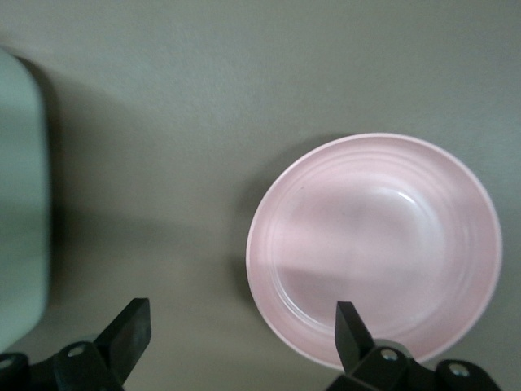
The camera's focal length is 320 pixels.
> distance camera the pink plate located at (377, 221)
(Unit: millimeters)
271 mm
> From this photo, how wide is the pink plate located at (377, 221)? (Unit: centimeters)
20.2 cm
